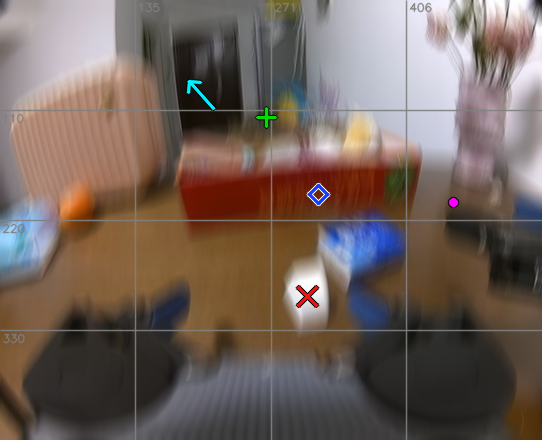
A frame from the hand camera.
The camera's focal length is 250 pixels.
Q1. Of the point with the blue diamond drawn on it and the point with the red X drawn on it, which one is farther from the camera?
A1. The point with the blue diamond drawn on it

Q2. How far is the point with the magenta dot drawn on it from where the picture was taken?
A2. 0.34 m

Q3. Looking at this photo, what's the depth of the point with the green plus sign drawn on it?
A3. 2.76 m

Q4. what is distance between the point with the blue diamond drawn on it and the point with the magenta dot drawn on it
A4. 0.24 m

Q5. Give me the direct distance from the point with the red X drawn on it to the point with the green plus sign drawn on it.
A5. 2.91 m

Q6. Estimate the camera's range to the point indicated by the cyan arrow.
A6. 3.83 m

